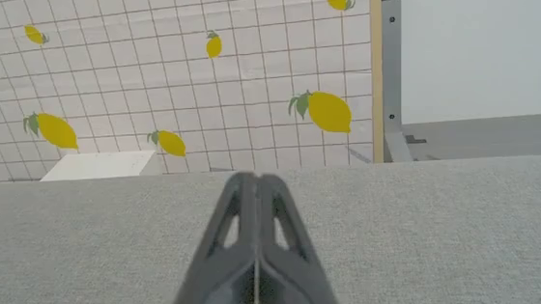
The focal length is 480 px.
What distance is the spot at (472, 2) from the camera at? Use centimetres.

It's about 97.9 centimetres away.

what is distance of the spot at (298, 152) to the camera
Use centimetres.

Maybe 98.2 centimetres.

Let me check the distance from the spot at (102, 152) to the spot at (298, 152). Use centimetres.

My estimate is 43.6 centimetres.

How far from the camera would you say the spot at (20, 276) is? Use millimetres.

I'd estimate 330 millimetres.

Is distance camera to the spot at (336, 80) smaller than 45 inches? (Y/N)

Y.

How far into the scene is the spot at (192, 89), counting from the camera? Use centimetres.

Around 94.4 centimetres.

